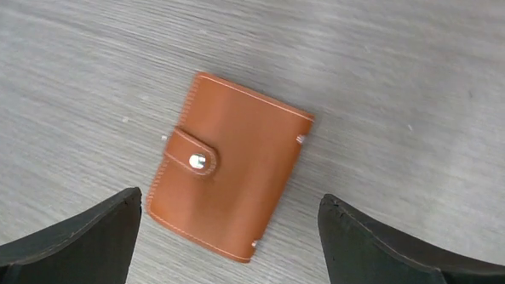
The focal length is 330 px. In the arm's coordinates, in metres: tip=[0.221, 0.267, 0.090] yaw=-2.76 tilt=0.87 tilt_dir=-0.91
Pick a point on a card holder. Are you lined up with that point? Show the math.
Card holder: pixel (235, 143)
Where the gripper would land if lowered straight down: (259, 185)
Gap right in the image ≈ -0.015 m
Gap up in the image ≈ 0.027 m
Image right, in the arm's axes = (cos(yaw), sin(yaw)) = (cos(-2.76), sin(-2.76)) = (-0.928, -0.372)
Image up, in the arm's axes = (-sin(yaw), cos(yaw)) = (0.372, -0.928)
Move = gap right × image right + gap up × image up = -0.015 × (-0.928, -0.372) + 0.027 × (0.372, -0.928) = (0.024, -0.019) m
New position = tip + move = (0.221, 0.267) + (0.024, -0.019) = (0.245, 0.248) m
Distance to move = √(0.024² + (-0.019)²) = 0.031 m
Lined up (within 0.02 m)? 0.031 ≥ 0.02, so no
